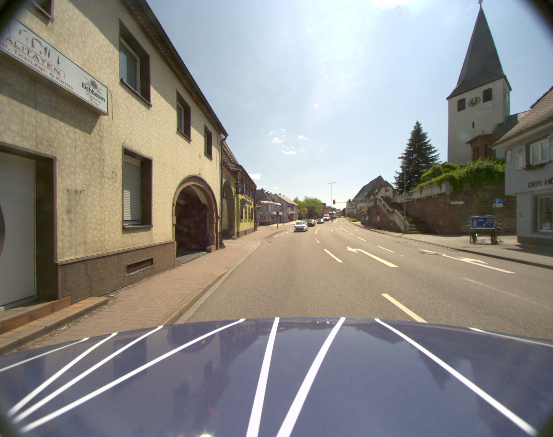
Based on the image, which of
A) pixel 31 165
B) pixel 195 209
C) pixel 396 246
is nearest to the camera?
pixel 31 165

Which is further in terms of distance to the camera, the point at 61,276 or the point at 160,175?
the point at 160,175

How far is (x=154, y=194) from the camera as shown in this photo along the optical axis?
5076 millimetres

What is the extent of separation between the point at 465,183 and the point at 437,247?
10.6 m

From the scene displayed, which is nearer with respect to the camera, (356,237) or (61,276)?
(61,276)

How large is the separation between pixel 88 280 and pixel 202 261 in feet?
15.6

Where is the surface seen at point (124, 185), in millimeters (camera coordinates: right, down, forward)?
(-3527, -799, 4468)

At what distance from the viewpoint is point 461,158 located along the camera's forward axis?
111ft

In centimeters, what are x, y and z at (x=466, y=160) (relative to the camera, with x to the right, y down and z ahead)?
(3241, -1022, 3330)

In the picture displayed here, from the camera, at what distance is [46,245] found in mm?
2739

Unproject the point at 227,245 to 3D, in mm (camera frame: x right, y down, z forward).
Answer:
(-3195, 1587, 12466)

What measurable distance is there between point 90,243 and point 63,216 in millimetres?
630

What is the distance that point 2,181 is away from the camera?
8.27 feet

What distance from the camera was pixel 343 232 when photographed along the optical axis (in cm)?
2415

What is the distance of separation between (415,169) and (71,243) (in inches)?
1679

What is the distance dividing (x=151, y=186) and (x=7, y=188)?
8.20 feet

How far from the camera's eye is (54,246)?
2849mm

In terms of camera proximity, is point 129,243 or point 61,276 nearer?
point 61,276

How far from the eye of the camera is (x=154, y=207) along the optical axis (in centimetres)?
511

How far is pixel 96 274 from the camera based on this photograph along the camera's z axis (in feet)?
11.3

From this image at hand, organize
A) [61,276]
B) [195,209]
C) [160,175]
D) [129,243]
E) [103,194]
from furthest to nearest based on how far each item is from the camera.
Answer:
[195,209], [160,175], [129,243], [103,194], [61,276]

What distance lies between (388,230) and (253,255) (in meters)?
25.3

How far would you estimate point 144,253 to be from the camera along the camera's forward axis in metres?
4.62
